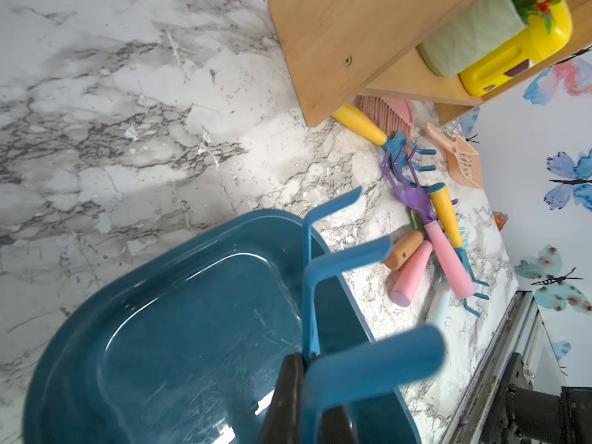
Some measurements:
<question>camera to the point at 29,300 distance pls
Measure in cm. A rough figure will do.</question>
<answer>14 centimeters</answer>
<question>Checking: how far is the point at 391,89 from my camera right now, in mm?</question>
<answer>271 millimeters</answer>
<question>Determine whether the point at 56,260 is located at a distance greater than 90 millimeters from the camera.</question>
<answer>yes</answer>
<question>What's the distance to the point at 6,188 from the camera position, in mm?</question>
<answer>148 millimeters</answer>
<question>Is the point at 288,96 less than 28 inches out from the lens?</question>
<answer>yes</answer>
